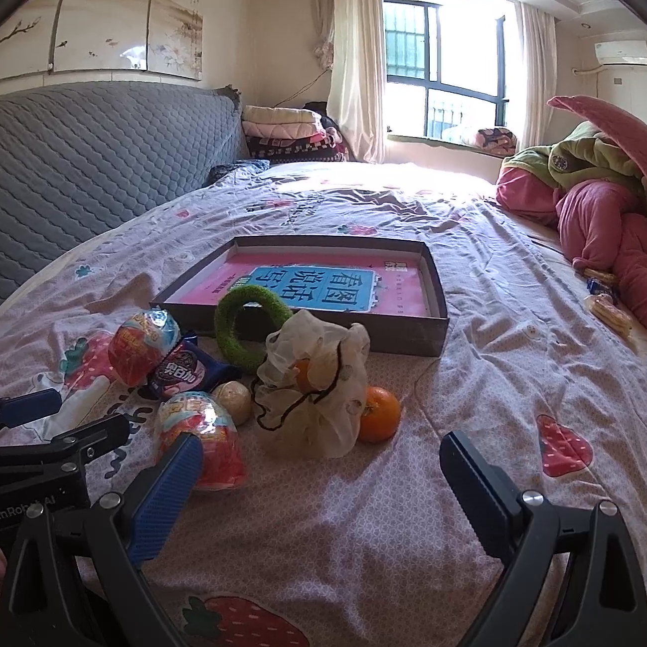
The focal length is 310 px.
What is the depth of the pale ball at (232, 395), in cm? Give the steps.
Real span ≈ 3.0 cm
Edges: (223, 384), (250, 417)
Span in pixels = √((250 − 223)² + (417 − 384)²) = 43 px
Distance = focal length × real span ÷ span in pixels = 310 × 3.0 ÷ 43 = 21.6 cm
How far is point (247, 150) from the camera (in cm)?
163.8
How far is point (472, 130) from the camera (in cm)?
210.7
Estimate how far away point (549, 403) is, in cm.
20.5
